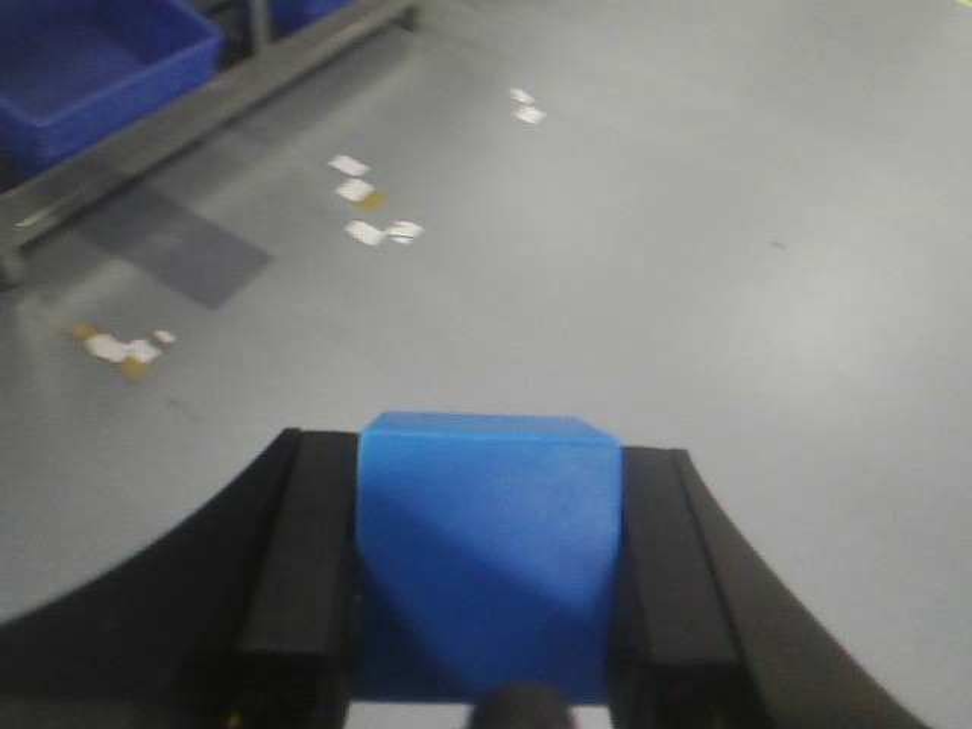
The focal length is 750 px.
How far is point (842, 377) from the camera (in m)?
1.367
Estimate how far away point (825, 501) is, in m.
1.207
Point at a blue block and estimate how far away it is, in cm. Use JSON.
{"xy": [491, 512], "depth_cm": 10.0}
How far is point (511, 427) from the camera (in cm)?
10.5
